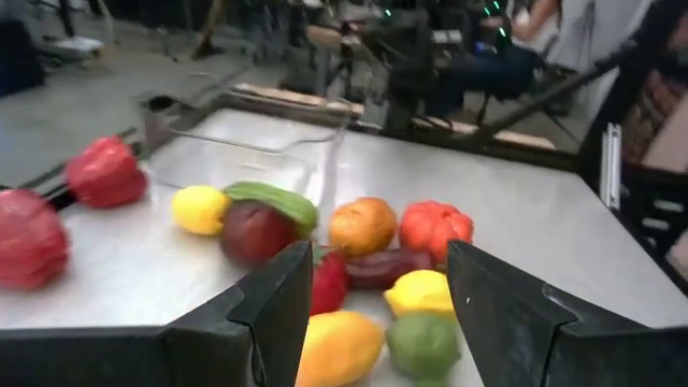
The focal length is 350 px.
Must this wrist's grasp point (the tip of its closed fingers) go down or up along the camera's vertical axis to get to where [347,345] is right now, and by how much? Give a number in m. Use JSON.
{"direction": "down", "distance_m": 0.087}

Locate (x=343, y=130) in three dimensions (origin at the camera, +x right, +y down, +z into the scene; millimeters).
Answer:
(-8, -133, 699)

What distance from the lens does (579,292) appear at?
0.392 metres

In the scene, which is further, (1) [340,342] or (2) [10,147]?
(2) [10,147]

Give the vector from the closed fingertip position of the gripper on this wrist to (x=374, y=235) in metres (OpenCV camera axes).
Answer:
(0.018, 0.021, 0.253)

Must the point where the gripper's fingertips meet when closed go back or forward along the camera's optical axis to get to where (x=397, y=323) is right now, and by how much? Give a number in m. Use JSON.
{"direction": "forward", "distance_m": 0.174}

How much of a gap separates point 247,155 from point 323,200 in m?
0.168

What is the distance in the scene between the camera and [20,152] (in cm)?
206.3

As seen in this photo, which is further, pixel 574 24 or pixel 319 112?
pixel 574 24

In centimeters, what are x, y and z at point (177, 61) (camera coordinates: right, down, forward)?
(-202.6, -161.6, 412.6)

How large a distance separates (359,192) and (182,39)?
501.4cm

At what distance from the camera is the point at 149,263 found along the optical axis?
345mm

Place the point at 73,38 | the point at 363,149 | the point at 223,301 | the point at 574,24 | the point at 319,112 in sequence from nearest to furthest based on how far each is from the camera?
the point at 223,301 → the point at 363,149 → the point at 319,112 → the point at 73,38 → the point at 574,24

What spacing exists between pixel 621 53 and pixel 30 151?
9.258 feet

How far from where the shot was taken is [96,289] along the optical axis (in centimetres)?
31.0

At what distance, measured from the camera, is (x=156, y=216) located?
0.407 metres

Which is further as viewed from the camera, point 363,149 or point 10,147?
point 10,147

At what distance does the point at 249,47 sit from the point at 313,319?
5.055m

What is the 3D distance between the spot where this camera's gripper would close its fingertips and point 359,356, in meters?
0.167

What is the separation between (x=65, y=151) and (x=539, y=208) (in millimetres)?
2628

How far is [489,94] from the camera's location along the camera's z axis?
229.7 cm

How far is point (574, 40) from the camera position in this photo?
14.721ft

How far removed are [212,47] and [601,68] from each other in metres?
5.004

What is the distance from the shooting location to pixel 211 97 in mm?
698

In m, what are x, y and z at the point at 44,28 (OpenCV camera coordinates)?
(-3.426, -1.906, 3.900)

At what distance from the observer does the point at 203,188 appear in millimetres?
386

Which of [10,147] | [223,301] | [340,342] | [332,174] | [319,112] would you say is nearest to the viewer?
[223,301]
